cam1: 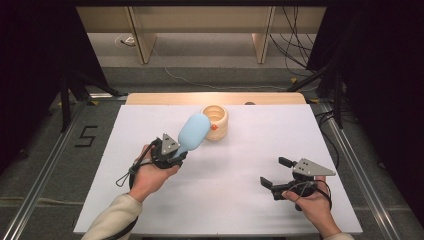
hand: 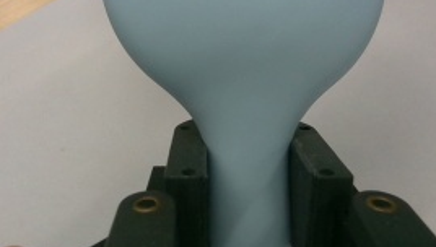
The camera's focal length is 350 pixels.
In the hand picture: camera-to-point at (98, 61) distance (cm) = 28
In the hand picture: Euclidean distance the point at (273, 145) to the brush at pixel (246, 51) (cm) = 2
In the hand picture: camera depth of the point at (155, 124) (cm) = 24
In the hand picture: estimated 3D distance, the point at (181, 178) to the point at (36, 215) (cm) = 18
